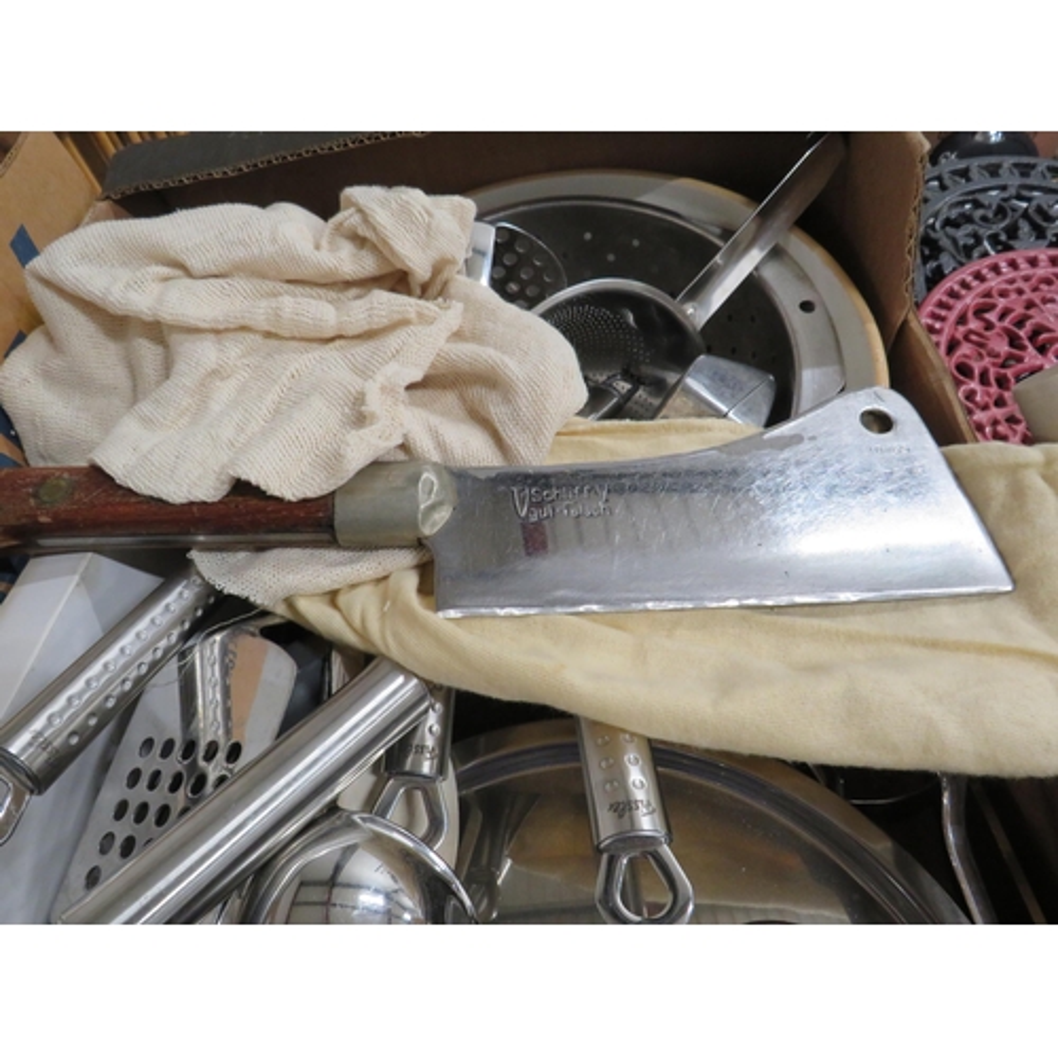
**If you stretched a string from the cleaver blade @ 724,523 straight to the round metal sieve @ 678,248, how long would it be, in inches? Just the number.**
7.4

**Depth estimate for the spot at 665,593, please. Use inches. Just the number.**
12.6

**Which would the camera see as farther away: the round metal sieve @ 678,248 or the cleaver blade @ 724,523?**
round metal sieve

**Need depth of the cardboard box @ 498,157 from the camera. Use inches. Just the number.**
18.3

